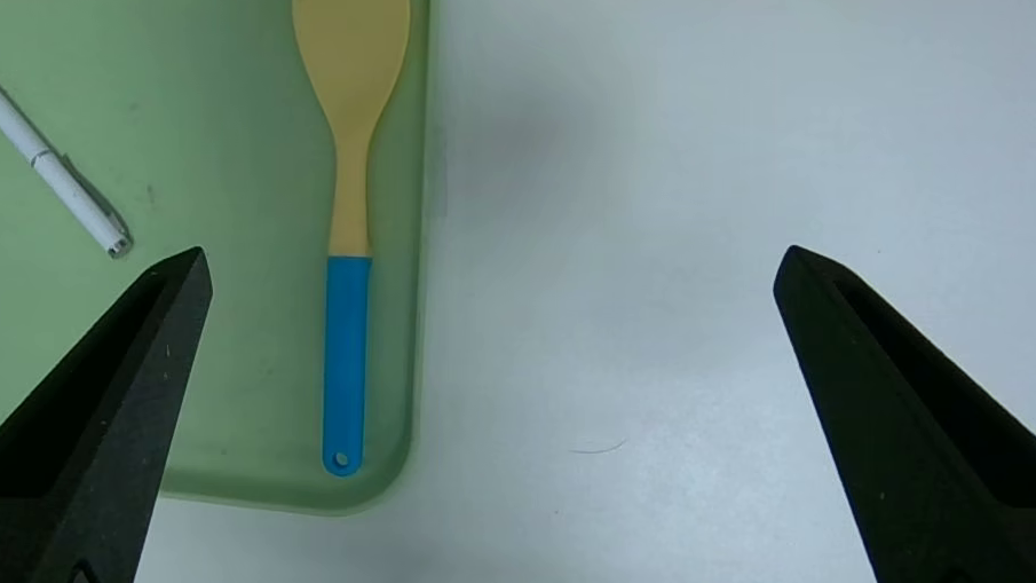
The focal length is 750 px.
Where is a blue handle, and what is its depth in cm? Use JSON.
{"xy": [346, 320], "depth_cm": 25.9}
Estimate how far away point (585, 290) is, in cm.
26.5
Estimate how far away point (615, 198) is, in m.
0.260
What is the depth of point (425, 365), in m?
0.275
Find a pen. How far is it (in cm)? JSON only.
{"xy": [46, 163], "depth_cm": 27.6}
